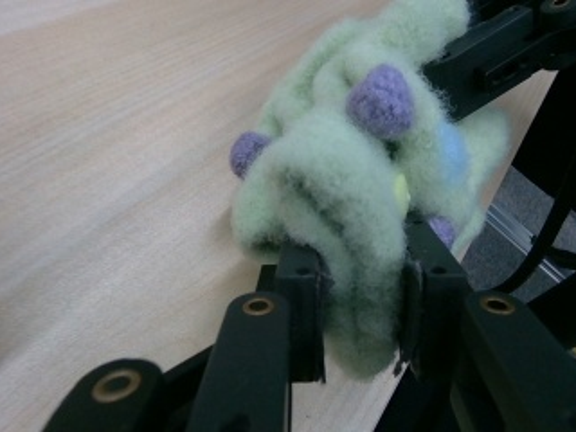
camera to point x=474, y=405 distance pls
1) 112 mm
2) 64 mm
2

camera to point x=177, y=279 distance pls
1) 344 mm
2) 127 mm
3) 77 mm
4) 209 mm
2

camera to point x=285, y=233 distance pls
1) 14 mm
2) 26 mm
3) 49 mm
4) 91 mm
4

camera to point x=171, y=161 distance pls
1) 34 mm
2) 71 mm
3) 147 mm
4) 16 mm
3

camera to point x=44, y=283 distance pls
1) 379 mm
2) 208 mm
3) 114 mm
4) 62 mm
3

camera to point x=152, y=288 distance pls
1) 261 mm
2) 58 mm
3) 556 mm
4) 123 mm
4

